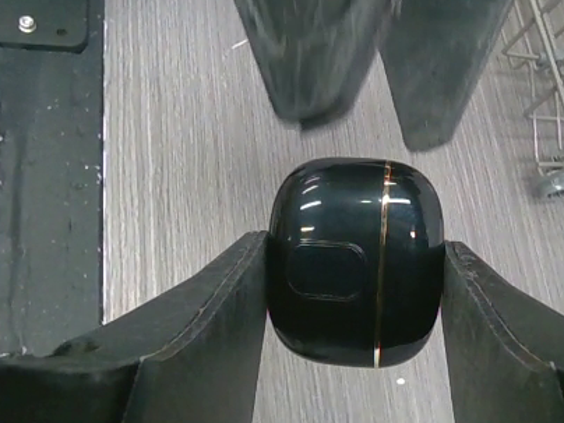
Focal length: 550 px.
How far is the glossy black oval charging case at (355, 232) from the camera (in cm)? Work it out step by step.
Actual size ≈ 5.1 cm
Opposite edges: (355, 159), (355, 365)
Size in pixels = 365 − 159 = 206 px
Depth = focal length × actual size / size in pixels = 550 × 5.1 / 206 = 13.6 cm
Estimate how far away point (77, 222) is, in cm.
34.3
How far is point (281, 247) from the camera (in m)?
0.13
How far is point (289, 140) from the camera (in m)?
0.41
